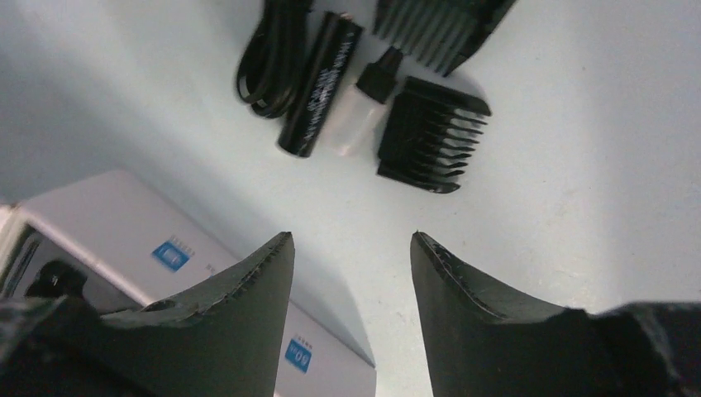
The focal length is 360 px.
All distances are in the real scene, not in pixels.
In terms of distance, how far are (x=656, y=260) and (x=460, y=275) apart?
15.5cm

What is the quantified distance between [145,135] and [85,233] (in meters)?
0.063

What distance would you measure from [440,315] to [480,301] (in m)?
0.026

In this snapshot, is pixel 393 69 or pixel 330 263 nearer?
pixel 393 69

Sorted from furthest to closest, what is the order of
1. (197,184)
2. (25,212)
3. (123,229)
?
(197,184), (123,229), (25,212)

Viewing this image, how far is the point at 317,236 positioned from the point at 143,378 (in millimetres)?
158

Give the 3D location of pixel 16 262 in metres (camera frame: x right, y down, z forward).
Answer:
(-0.164, 0.030, 0.171)

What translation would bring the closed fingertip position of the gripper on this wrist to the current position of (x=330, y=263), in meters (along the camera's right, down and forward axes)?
(-0.013, 0.021, 0.063)

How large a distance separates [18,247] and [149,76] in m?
0.103

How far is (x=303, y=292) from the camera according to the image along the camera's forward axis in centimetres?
22.4

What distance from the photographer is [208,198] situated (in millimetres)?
209

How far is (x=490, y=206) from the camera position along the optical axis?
18.5 centimetres

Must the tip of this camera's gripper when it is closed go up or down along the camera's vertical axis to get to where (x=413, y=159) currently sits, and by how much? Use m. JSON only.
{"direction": "up", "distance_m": 0.037}

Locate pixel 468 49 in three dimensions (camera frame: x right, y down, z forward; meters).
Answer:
(0.050, -0.065, 0.153)

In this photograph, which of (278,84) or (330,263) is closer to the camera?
(278,84)

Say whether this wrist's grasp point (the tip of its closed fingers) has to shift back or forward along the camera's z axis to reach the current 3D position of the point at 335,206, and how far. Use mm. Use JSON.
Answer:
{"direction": "forward", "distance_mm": 49}

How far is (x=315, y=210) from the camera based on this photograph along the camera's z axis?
0.660 ft

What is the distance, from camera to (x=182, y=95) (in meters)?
0.187

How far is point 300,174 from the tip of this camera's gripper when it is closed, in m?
0.061

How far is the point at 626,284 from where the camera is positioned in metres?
0.190

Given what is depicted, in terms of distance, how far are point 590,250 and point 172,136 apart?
235mm

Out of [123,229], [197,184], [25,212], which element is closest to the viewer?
[25,212]

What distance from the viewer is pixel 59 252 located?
162 millimetres

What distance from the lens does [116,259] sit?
16.5cm

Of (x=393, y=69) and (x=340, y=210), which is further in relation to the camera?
(x=340, y=210)

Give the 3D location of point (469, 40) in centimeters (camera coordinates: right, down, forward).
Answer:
(5.0, -6.8, 15.1)

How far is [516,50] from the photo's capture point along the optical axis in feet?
0.514
